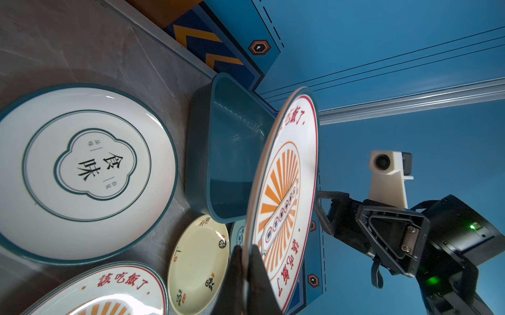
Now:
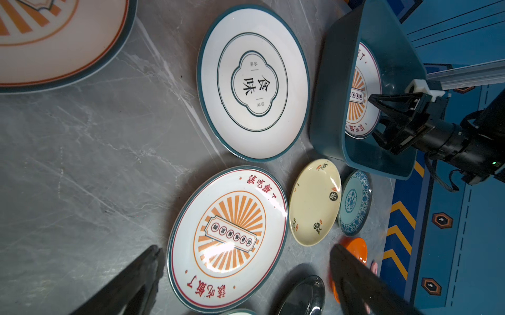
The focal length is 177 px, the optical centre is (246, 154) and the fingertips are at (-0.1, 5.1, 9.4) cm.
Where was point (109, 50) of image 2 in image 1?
out of view
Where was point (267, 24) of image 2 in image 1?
[108, 99]
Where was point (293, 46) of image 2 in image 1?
[149, 117]
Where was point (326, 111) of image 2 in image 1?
[195, 174]
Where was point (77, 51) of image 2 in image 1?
out of view
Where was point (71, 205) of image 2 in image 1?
out of view
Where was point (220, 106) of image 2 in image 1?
[32, 209]
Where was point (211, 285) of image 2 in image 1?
out of view
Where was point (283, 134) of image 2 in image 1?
[149, 207]
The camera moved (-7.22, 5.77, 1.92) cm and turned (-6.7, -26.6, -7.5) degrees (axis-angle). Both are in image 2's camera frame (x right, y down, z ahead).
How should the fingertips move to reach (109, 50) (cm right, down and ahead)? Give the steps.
In image 1: out of view, so can't triangulate
Depth ≈ 14.5 cm
Right of the camera ≈ -11.2 cm
Down from the camera ≈ -8.0 cm
From the fingertips = (right, down, depth) - fingertips = (-11.2, -8.0, 14.5) - (-0.1, 5.1, 9.4) = (-11.1, -13.1, 5.1) cm
Between the fingers? no
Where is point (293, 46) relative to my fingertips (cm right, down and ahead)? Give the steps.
In image 1: (149, 117)
Lens distortion: small
With the camera's turn undone = (149, 117) rotated by (6.7, 26.6, 7.5) degrees = (244, 94)
Shift in x = 244 - 293 = -49 px
Pixels from centre = 244 - 246 = -2 px
Depth = (focal length · move right - pixels from centre · move ahead) / shift = (177 · (-7.22) - (-2) · 1.92) / (-49) = (-1277.94 - (-3.84)) / (-49) = -1274.1 / (-49) = 26.0 cm
Right of the camera ≈ 7.1 cm
Down from the camera ≈ -14.9 cm
From the fingertips = (right, down, depth) - fingertips = (7.1, -14.9, 26.0) - (-0.1, 5.1, 9.4) = (7.2, -20.0, 16.6) cm
Between the fingers? no
